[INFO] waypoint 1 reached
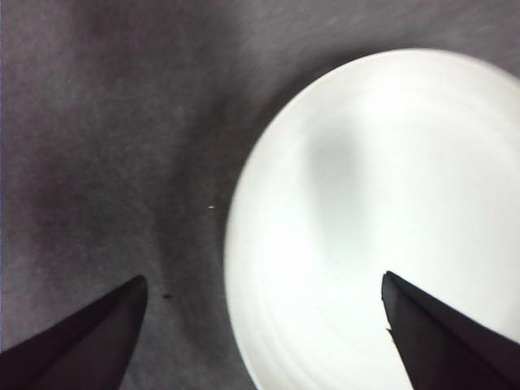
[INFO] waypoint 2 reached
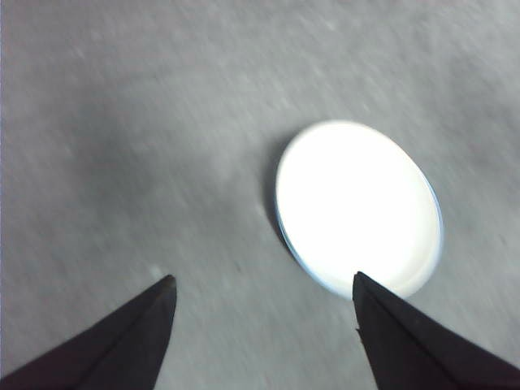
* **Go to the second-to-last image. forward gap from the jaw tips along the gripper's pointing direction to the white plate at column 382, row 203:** 0.079 m.
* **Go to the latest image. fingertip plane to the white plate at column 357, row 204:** 0.299 m.
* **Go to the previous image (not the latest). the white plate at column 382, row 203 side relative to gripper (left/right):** Right.
